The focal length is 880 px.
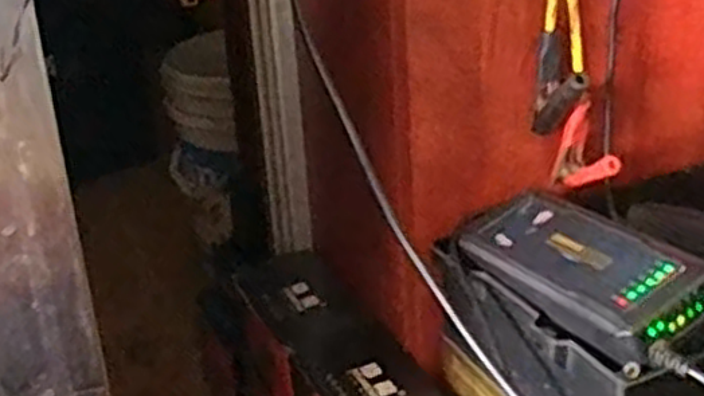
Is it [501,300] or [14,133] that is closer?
[14,133]

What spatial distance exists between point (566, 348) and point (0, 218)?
1.192 ft

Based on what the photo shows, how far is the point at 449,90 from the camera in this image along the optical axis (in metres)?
0.69

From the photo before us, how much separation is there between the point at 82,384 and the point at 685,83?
0.57m

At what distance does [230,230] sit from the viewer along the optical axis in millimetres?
1132

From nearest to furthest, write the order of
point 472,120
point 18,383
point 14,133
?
point 14,133
point 18,383
point 472,120

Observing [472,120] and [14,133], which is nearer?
[14,133]

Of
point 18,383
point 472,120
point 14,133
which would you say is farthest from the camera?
point 472,120

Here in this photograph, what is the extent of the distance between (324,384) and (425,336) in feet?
0.32

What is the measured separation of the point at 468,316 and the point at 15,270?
348mm

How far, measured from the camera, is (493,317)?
0.65 meters

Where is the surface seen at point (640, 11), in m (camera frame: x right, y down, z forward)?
(0.235, -0.154, 0.736)

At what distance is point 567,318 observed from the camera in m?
0.59

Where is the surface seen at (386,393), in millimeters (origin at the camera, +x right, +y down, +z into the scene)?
(27, 162, 757)

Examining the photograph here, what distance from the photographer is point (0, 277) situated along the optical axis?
1.436 ft

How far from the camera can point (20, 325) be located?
453mm

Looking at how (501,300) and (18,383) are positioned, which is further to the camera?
(501,300)

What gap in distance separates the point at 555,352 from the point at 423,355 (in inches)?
7.38

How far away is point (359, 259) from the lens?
2.870 ft

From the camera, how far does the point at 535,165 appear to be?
2.480 feet

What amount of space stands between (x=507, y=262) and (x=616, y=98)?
0.656 feet

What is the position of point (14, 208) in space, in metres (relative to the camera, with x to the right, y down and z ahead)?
(-0.167, 0.006, 0.427)

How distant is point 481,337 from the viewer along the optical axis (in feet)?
2.15
